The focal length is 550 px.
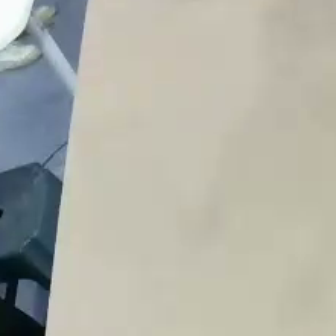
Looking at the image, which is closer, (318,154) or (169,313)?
(169,313)

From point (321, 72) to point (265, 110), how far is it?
0.06m

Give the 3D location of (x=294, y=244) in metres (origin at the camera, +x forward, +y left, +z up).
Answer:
(0.355, -0.084, -0.049)

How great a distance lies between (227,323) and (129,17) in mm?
400

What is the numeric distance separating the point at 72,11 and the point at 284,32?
7.023 ft

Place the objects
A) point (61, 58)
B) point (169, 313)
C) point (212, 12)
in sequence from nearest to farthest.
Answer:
point (169, 313) < point (212, 12) < point (61, 58)

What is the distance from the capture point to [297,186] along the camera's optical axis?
0.38 metres

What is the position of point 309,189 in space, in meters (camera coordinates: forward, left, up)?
(0.379, -0.099, -0.014)

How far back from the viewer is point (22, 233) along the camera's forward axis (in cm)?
109.6

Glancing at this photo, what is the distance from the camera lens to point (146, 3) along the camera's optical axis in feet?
2.06

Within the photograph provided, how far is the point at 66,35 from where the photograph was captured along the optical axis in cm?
236.4

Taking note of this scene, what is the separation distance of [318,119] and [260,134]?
0.05 metres

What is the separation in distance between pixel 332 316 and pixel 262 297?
48mm

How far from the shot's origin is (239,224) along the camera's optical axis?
0.38 m

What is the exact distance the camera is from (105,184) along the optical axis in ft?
1.50

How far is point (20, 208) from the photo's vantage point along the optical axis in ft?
3.78

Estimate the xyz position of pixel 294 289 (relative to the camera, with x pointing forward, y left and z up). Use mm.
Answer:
(333, -80, -75)

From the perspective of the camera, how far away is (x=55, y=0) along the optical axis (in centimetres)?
263.4

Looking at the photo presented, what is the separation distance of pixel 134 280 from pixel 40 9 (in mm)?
2417

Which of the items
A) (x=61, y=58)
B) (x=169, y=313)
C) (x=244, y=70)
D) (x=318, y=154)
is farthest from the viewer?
(x=61, y=58)

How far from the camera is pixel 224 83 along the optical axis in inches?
19.05

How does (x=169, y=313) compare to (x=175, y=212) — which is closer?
(x=169, y=313)
